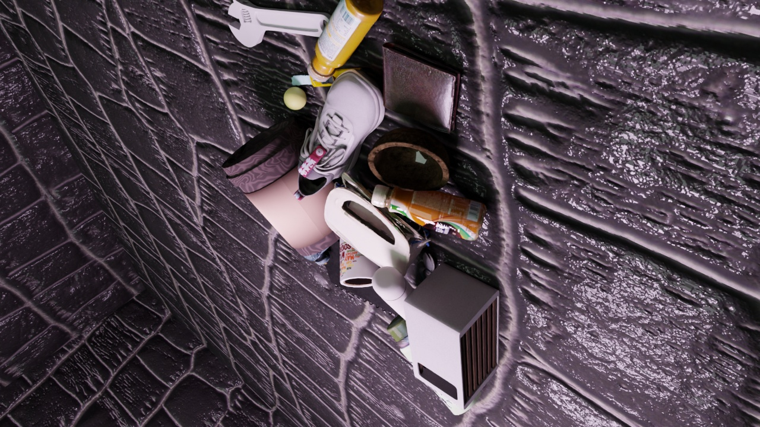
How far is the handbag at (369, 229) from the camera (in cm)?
93.2
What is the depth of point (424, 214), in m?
0.782
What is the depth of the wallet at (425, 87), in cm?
74.9
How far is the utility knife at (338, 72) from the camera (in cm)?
89.4
